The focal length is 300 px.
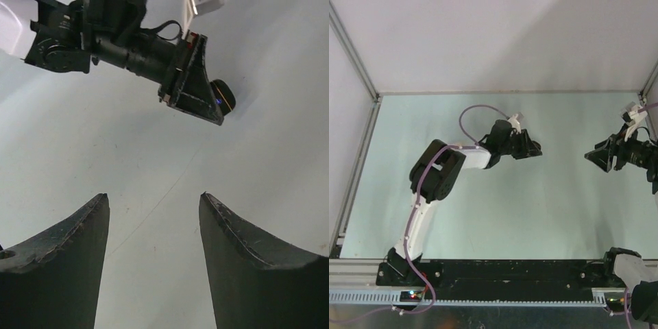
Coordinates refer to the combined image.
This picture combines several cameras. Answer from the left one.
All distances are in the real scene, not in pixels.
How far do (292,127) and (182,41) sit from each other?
8.11 inches

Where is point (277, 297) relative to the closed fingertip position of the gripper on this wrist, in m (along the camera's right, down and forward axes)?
(0.027, 0.008, -0.093)

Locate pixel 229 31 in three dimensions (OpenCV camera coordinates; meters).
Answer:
(0.115, -0.237, 0.527)

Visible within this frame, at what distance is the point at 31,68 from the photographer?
58.4 cm

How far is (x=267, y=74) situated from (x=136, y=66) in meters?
0.221

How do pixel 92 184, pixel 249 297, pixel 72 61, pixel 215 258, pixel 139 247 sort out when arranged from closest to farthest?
pixel 249 297
pixel 215 258
pixel 72 61
pixel 139 247
pixel 92 184

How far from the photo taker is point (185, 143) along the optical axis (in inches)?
18.22

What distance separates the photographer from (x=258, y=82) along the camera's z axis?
479 mm

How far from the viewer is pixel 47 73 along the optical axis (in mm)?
572

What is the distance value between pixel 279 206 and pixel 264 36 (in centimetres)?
29.6

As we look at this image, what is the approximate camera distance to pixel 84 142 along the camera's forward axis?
498 millimetres

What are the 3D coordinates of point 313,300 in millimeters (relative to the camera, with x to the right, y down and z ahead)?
(25, 23, 50)

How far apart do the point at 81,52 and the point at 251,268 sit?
1.214 ft

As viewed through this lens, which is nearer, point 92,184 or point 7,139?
point 92,184

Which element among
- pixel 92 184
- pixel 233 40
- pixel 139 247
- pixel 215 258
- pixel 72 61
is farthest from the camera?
pixel 233 40

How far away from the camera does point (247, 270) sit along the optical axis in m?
0.073

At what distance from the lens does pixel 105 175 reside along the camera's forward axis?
46.9 centimetres

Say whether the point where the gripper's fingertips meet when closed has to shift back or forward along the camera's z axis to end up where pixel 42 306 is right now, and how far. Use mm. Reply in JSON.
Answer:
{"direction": "back", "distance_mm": 88}

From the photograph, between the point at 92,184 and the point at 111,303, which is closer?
the point at 111,303

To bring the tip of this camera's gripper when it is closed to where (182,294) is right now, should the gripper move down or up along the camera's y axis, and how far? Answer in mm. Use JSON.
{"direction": "down", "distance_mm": 153}

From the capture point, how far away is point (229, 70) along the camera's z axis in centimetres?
49.7

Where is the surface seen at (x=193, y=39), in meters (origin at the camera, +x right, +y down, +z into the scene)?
(0.036, -0.159, 0.376)

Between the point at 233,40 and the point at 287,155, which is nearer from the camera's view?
the point at 287,155

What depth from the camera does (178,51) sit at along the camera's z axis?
379 millimetres

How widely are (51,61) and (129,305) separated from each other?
336mm

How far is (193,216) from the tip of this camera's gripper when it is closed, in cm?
28.1

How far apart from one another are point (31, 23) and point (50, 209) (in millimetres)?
270
